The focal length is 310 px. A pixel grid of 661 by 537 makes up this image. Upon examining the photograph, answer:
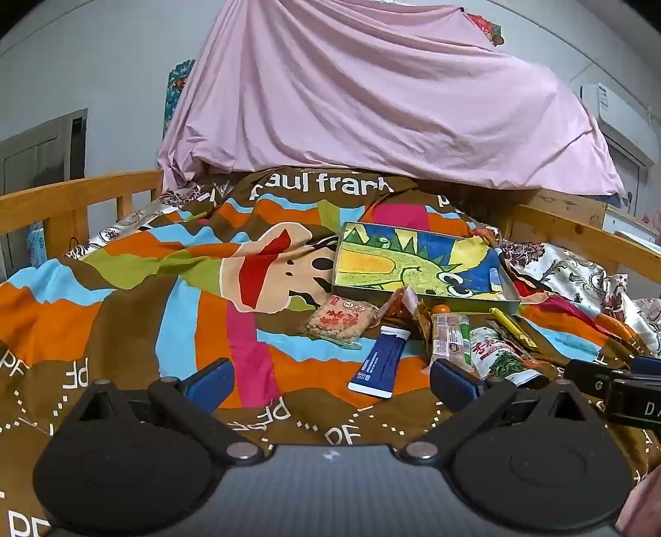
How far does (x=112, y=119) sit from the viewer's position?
919mm

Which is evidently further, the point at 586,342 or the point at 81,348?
the point at 586,342

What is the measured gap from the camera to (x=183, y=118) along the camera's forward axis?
76.8 centimetres

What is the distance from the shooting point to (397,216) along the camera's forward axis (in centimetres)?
70.4

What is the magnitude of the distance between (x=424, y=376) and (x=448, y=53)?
36.61 inches

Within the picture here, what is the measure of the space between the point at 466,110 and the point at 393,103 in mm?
216

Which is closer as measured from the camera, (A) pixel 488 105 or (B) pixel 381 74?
(A) pixel 488 105

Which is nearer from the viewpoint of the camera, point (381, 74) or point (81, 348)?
point (81, 348)

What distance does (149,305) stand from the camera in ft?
0.929

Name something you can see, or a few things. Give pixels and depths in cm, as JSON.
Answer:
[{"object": "dark blue flat tube", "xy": [380, 359], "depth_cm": 33.6}]

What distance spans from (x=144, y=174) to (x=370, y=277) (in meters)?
0.618

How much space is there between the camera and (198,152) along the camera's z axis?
753 millimetres

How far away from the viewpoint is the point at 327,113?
0.820 meters

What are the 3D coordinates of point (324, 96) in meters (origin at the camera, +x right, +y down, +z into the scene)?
(-0.028, -0.588, 0.817)

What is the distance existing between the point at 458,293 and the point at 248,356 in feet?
1.319

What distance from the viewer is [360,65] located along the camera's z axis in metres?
0.764

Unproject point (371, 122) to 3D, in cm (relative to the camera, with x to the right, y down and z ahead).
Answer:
(11.2, -48.0, 79.7)

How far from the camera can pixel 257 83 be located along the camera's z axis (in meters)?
0.840
